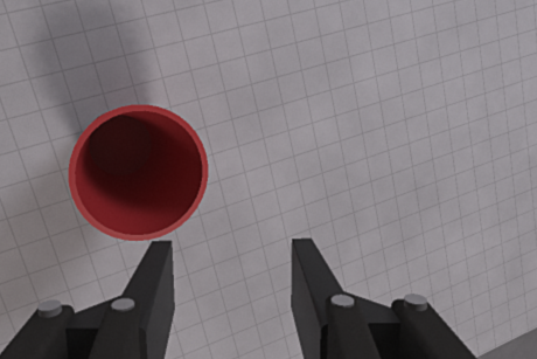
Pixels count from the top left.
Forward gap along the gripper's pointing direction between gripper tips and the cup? 18.6 cm
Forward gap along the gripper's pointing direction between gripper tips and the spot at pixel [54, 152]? 18.0 cm
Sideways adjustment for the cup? 6.2 cm to the left
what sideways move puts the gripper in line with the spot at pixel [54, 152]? 11.4 cm to the left
